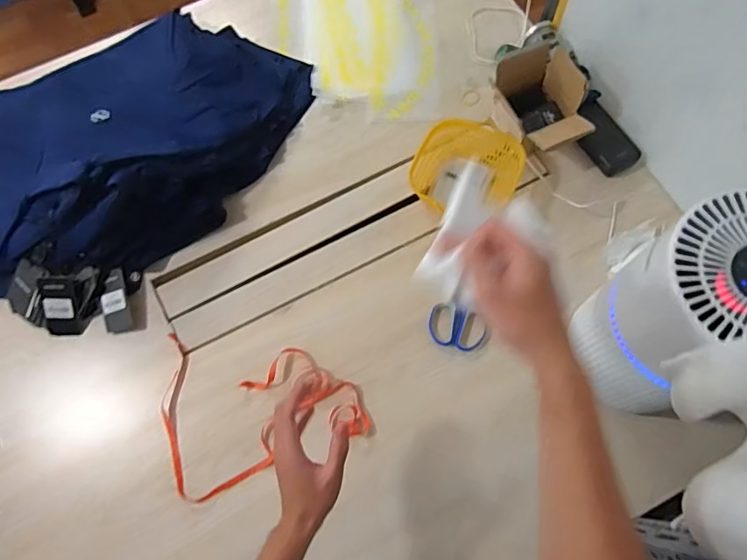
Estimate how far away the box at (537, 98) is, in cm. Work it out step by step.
Endpoints: (544, 41), (544, 152)
Actual size ≈ 19.0 cm
Apparent size = 152 − 41 = 111 px
Focal length ≈ 510 px
Distance = focal length × actual size / apparent size = 510 × 19.0 / 111 = 87.3 cm
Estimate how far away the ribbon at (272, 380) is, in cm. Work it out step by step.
Endpoints: (161, 417), (371, 417)
Actual size ≈ 32.5 cm
Apparent size = 371 − 161 = 210 px
Distance = focal length × actual size / apparent size = 510 × 32.5 / 210 = 78.9 cm
